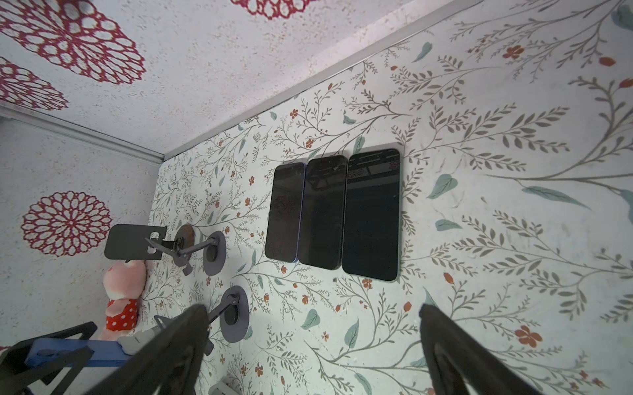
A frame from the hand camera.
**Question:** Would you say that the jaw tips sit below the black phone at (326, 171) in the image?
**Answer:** Yes.

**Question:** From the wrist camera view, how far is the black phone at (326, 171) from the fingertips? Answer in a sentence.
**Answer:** Measured at the fingertips, my distance to the black phone at (326, 171) is 24.1 cm.

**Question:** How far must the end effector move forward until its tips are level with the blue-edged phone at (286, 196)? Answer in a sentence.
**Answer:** The forward offset of the blue-edged phone at (286, 196) from the gripper's fingertips along the gripper's pointing direction is 25.6 cm.

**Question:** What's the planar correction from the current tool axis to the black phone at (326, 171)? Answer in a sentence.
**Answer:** The in-plane displacement from the gripper axis to the black phone at (326, 171) amounts to 2.1 cm right and 3.3 cm down.

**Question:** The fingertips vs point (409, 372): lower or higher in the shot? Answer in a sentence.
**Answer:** In the shot, the fingertips appear higher than point (409, 372).

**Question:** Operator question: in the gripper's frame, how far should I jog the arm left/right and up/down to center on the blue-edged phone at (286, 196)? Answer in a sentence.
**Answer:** The sideways and vertical offset from the gripper's axis to the blue-edged phone at (286, 196) is 4.1 cm left and 8.1 cm down.

